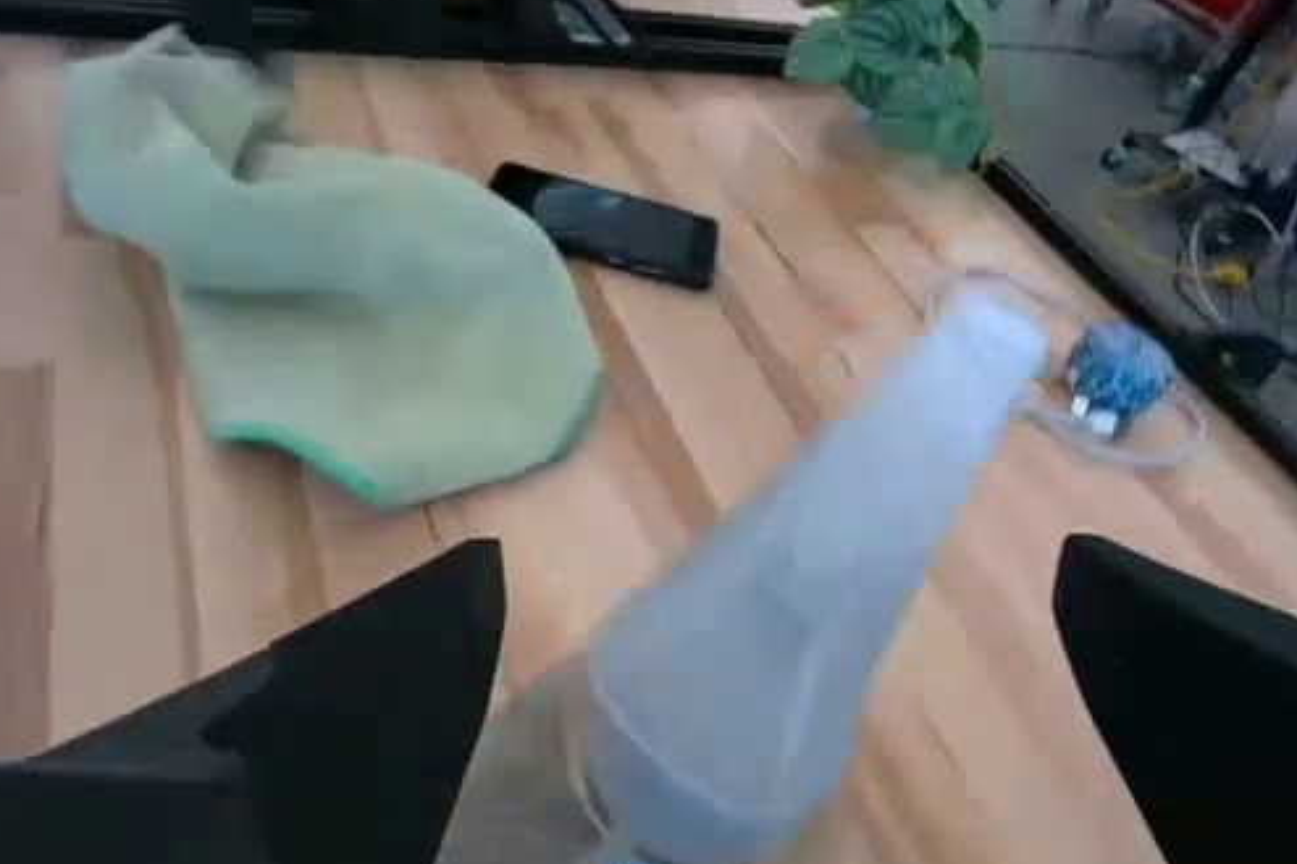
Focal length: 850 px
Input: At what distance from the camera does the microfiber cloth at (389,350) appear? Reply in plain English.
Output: The microfiber cloth at (389,350) lies at roughly 42.6 cm from the camera.
